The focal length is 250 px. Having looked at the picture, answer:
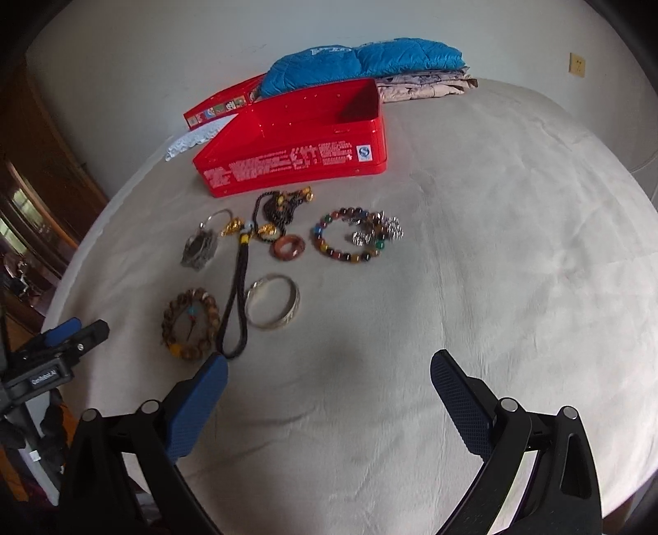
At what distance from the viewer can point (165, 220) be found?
1.108 ft

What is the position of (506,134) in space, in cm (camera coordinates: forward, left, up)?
(27.8, -28.4, 23.2)

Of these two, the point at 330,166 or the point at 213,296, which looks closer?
the point at 213,296

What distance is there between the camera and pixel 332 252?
0.692ft

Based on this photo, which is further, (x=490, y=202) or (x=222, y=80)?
(x=222, y=80)

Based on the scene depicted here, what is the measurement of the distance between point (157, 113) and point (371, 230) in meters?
1.130

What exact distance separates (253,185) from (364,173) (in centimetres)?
14.2

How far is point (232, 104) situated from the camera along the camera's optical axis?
1.702 ft

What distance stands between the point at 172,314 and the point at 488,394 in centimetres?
26.1

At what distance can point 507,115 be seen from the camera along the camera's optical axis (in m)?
0.319

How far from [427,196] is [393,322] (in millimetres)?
139

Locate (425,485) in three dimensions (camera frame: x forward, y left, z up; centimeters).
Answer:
(10.5, -5.7, -12.2)

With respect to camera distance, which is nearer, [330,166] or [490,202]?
[490,202]

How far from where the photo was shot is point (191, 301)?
0.724ft

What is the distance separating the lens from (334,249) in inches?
8.33

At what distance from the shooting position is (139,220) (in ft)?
1.245

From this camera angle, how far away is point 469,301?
0.164 metres

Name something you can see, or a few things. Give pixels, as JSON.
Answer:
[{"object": "folded blue quilt", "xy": [362, 62]}, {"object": "black cord necklace", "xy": [241, 284]}, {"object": "red-brown ring", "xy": [287, 247]}, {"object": "coloured bead bracelet", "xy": [350, 241]}, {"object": "silver bangle", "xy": [274, 303]}, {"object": "wooden bead bracelet", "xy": [190, 323]}]
